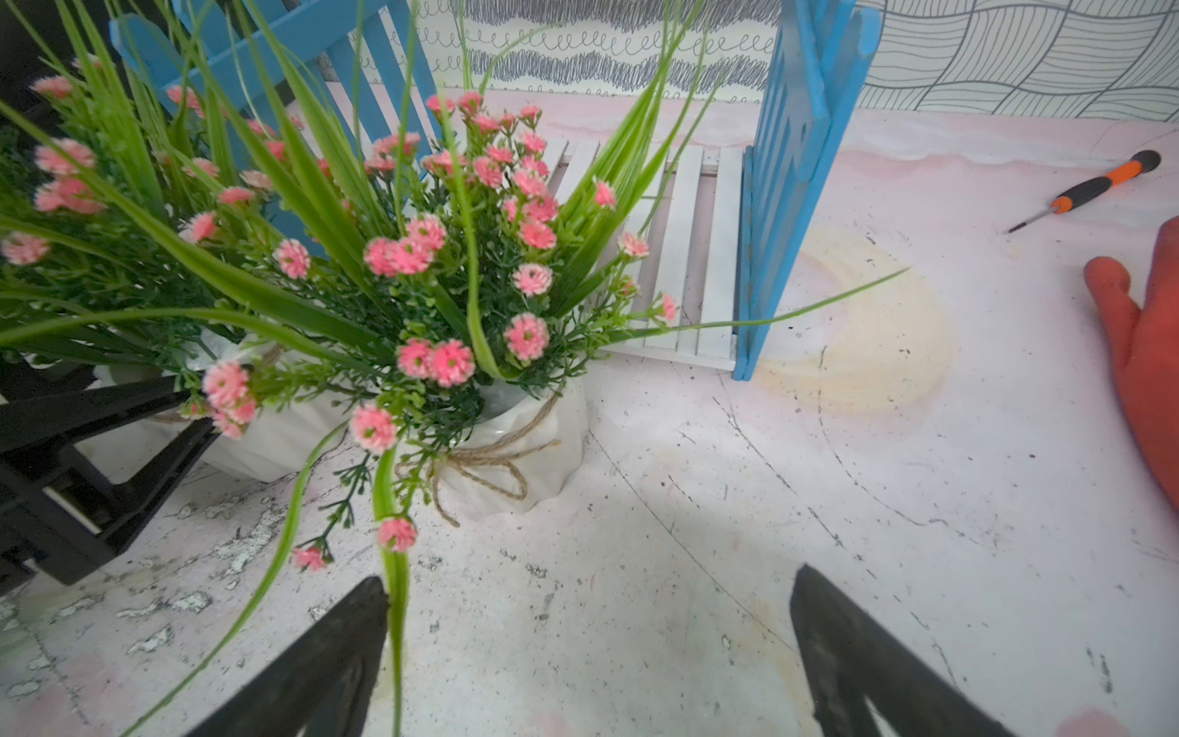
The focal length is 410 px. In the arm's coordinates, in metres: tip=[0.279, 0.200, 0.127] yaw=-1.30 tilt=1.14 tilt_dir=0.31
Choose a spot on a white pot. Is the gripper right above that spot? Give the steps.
White pot: pixel (546, 467)
Where the gripper would land: (606, 655)
Error right in the picture ≈ -0.025 m
Error up in the picture ≈ 0.066 m
Picture right, in the arm's axes = (cos(yaw), sin(yaw)) = (cos(-1.30), sin(-1.30)) = (0.267, -0.964)
Picture up, in the arm's axes = (-sin(yaw), cos(yaw)) = (0.964, 0.267)
Move = error right × picture right + error up × picture up = -0.025 × (0.267, -0.964) + 0.066 × (0.964, 0.267) = (0.057, 0.042) m
New position = tip + move = (0.279, 0.200) + (0.057, 0.042) = (0.336, 0.242) m
Length of the move = √(0.057² + 0.042²) = 0.071 m
Lined up (within 0.02 m)? 0.071 ≥ 0.02, so no
